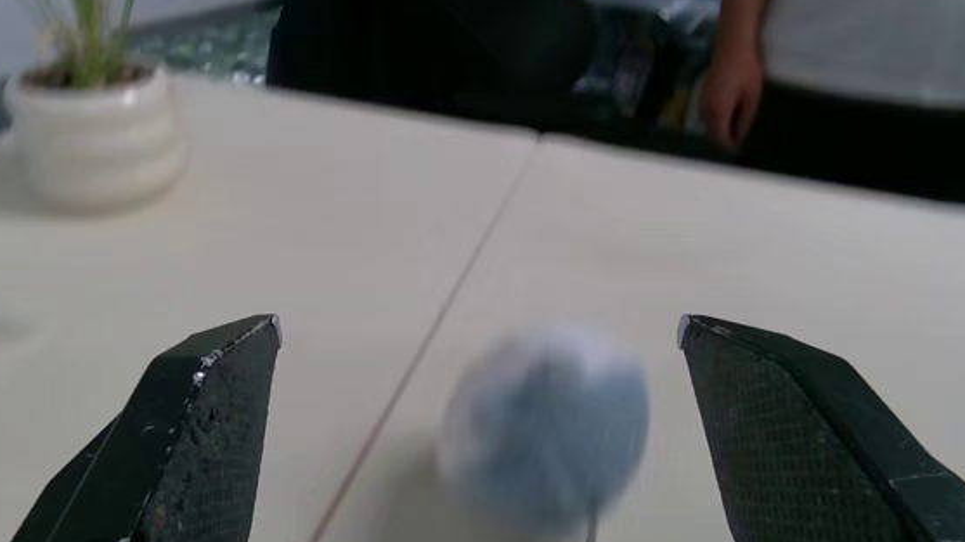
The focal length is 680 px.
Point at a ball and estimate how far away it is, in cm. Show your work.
Location: (543, 438)
Edge pixels: (512, 528), (579, 329)
Size in the image = √((579 − 512)² + (528 − 329)²) = 210 px
True size ≈ 6.8 cm
Depth = focal length × true size ÷ size in the image = 680 × 6.8 ÷ 210 = 22.0 cm
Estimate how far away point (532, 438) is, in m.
0.204
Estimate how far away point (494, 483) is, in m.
0.212
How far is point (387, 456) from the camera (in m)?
0.275
